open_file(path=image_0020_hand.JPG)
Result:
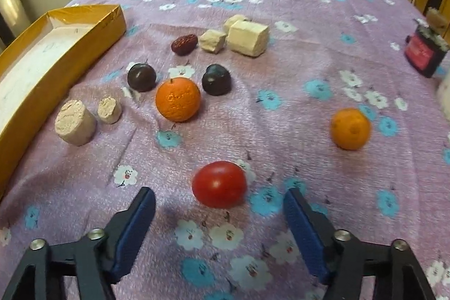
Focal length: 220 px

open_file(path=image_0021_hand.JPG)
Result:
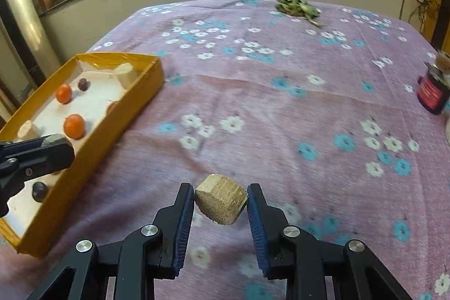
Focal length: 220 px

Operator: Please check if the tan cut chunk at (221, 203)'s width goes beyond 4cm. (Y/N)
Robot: N
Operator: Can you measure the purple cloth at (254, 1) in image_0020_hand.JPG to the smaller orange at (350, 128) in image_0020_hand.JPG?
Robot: Just about 24.7cm.
